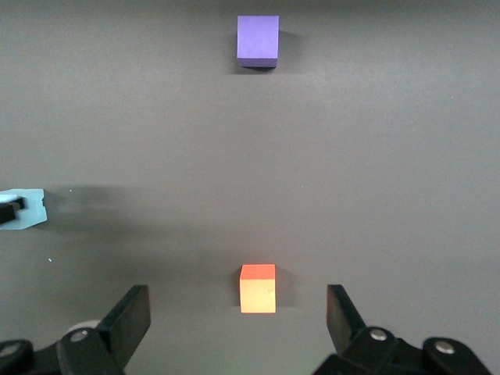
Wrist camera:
| grip width for the purple block at [258, 30] | 2 in |
| the orange block at [258, 277] width (real) | 2 in |
| the orange block at [258, 277] depth | 20 in |
| 3D distance between the orange block at [258, 277] and the purple block at [258, 30] | 15 in |
| distance camera to the light blue block at [33, 215] | 21 in |
